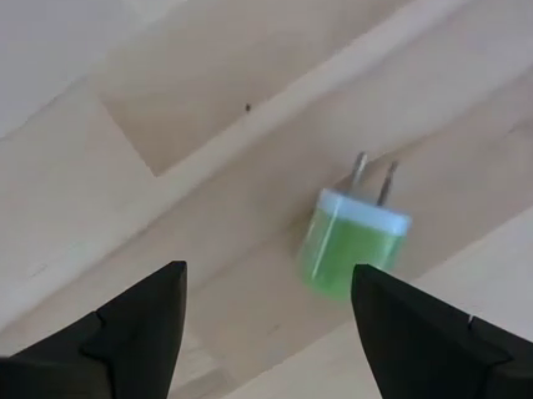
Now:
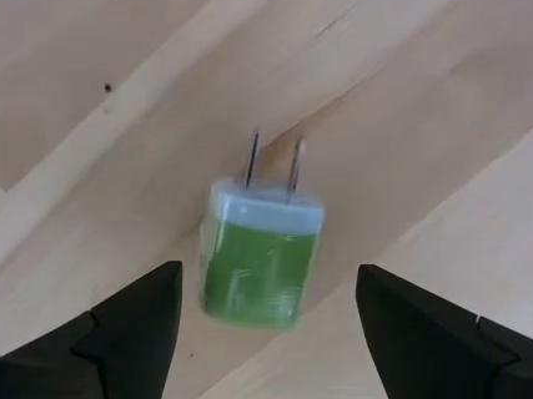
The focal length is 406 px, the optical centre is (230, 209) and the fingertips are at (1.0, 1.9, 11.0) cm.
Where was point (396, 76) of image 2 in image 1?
[474, 124]
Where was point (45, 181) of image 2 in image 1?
[188, 172]
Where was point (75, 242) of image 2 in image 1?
[202, 222]
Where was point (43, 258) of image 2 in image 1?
[174, 231]
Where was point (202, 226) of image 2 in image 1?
[312, 219]
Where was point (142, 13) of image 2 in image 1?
[284, 55]
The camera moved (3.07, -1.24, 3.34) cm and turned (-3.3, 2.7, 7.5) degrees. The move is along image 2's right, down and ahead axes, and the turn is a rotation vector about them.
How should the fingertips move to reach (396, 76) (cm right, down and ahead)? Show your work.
In image 1: (474, 124)
Lens distortion: small
Without the rotation = (474, 124) rotated by (3.3, -2.7, -7.5) degrees = (438, 72)
Shift in x = 438 − 396 = 42 px
Pixels from centre = 438 − 230 = 208 px
Depth = (focal length × move right − pixels from centre × move ahead) ÷ shift = (406 × 3.07 − 208 × 3.34) ÷ 42 = (1246.42 − 694.72) ÷ 42 = 551.7 ÷ 42 = 13.1 cm
Right of the camera = (x − centre x) × depth ÷ focal length = (396 − 230) × 13.1 ÷ 406 = 5.4 cm
Down from the camera = (y − centre y) × depth ÷ focal length = (76 − 209) × 13.1 ÷ 406 = -4.3 cm
From the fingertips = (right, down, depth) − fingertips = (5.4, -4.3, 13.1) − (1.0, 1.9, 11.0) = (4.4, -6.2, 2.1) cm
Between the fingers? no
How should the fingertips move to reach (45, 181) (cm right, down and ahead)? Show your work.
In image 1: (188, 172)
Lens distortion: small
Without the rotation = (188, 172) rotated by (3.3, -2.7, -7.5) degrees = (162, 155)
Shift in x = 162 − 45 = 117 px
Pixels from centre = 162 − 230 = -68 px
Depth = (focal length × move right − pixels from centre × move ahead) ÷ shift = (406 × 3.07 − (-68) × 3.34) ÷ 117 = (1246.42 − (-227.12)) ÷ 117 = 1473.54 ÷ 117 = 12.6 cm
Right of the camera = (x − centre x) × depth ÷ focal length = (45 − 230) × 12.6 ÷ 406 = -5.7 cm
Down from the camera = (y − centre y) × depth ÷ focal length = (181 − 209) × 12.6 ÷ 406 = -0.9 cm
From the fingertips = (right, down, depth) − fingertips = (-5.7, -0.9, 12.6) − (1.0, 1.9, 11.0) = (-6.7, -2.8, 1.6) cm
Between the fingers? no
